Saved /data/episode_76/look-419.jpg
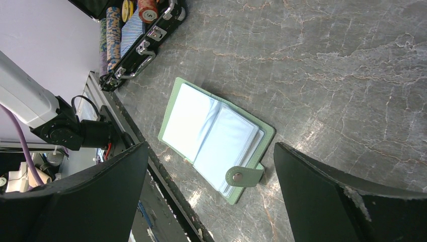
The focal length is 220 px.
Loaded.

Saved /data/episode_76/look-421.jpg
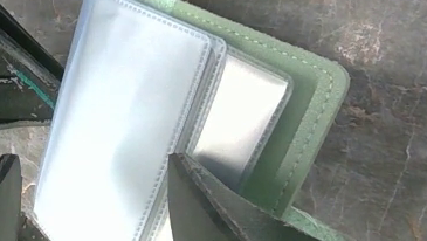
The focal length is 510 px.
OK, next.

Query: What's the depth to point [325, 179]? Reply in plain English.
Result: Depth: 198 mm.
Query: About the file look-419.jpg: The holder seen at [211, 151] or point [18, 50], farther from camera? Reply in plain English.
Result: Point [18, 50] lies farther out.
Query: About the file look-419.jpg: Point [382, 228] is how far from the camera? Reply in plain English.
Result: Its depth is about 57 mm.
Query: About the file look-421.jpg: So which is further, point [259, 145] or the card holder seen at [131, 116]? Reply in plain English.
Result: The card holder seen at [131, 116], I'd say.
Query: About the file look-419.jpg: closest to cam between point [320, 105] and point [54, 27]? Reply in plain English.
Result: Point [320, 105] is nearer.
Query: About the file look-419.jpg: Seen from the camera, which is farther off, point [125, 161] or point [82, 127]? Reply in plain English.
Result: I'd go with point [82, 127].
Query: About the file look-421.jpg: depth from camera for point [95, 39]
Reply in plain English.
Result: Around 171 mm.
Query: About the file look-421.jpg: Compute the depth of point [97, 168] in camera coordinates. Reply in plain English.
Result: The depth is 170 mm.
